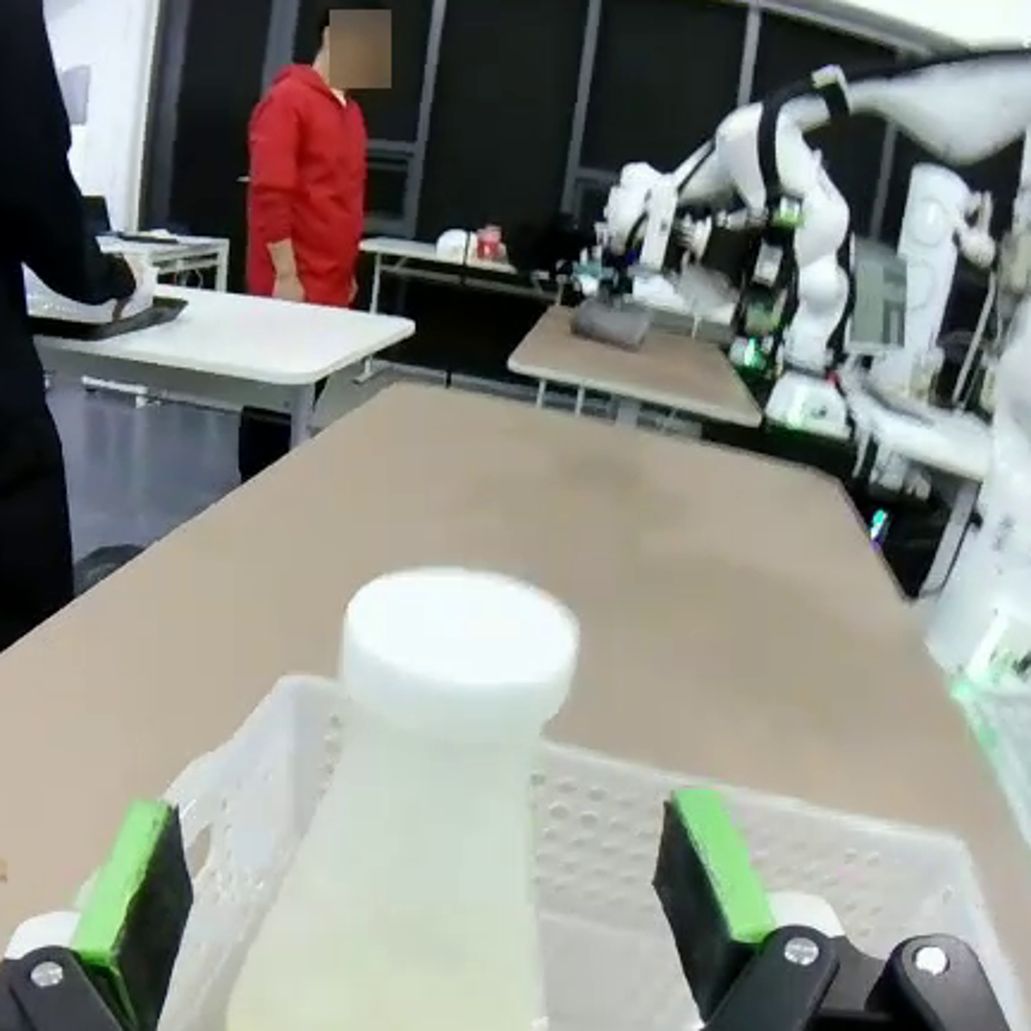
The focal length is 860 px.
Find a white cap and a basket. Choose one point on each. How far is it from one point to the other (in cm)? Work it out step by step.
White cap: pixel (449, 650), depth ≈ 17.4 cm
Basket: pixel (893, 881), depth ≈ 29.8 cm
Offset in the image plane ≈ 21.5 cm
Depth offset = 29.8 - 17.4 = 12.4 cm
Distance = √(offset in the image plane² + depth offset²) = √(21.5² + 12.4²) = 24.8 cm
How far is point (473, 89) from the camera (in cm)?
430.9
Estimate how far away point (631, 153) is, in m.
4.283
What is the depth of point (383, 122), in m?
4.504
